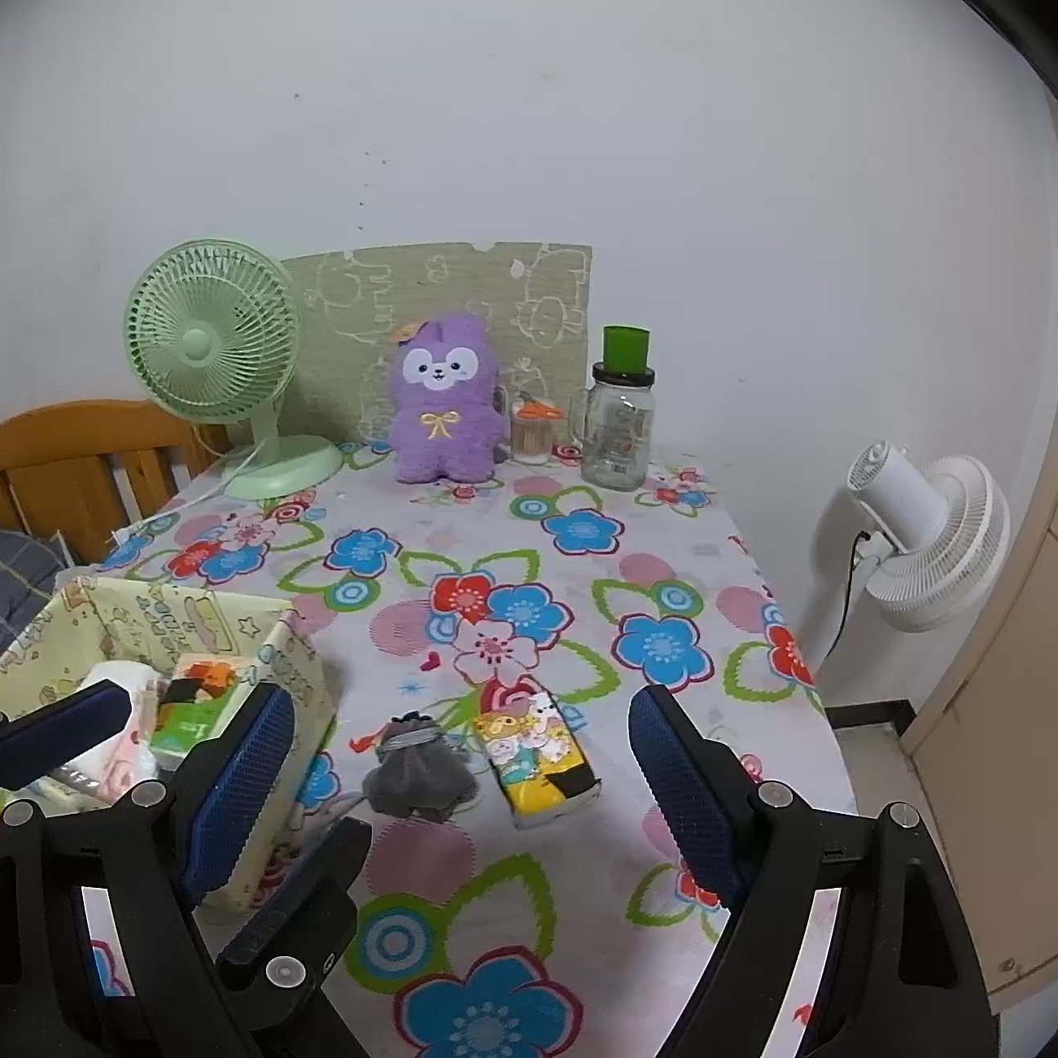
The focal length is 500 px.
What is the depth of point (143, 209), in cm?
53.8
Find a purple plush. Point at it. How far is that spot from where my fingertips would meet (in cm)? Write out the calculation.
Where the fingertips would meet: at (463, 696), depth ≈ 12.9 cm
Purple plush: at (442, 400), depth ≈ 57.1 cm
Ahead = object depth - fingertip depth = 57.1 - 12.9 = 44.2 cm
Right of the fingertips ≈ -2.2 cm
Down from the fingertips ≈ -22.1 cm
Distance = √(ahead² + right² + down²) = √(44.2² + (-2.2)² + (-22.1)²) = 49.5 cm
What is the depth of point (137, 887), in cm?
4.9
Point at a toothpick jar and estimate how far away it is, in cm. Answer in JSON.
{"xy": [534, 430], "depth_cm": 61.4}
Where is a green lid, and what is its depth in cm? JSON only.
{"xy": [626, 350], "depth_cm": 49.5}
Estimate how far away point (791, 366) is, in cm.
58.1
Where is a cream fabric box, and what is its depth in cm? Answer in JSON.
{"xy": [269, 652], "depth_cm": 23.8}
